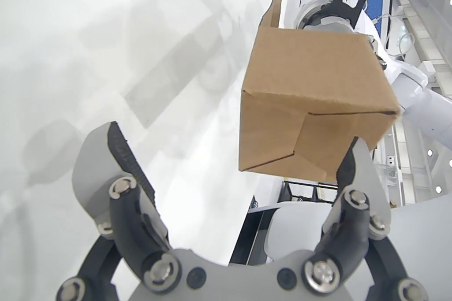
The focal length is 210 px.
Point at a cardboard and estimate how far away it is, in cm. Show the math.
Position in the image: (314, 91)
Opposite edges: (244, 79), (394, 121)
Apparent size = √((394 - 244)² + (121 - 79)²) = 156 px
True size ≈ 7.8 cm
Distance from the camera = focal length × true size / apparent size = 210 × 7.8 / 156 = 10.5 cm
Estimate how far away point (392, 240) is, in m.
0.401
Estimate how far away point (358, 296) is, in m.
0.402
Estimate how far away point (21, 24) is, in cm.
10.8
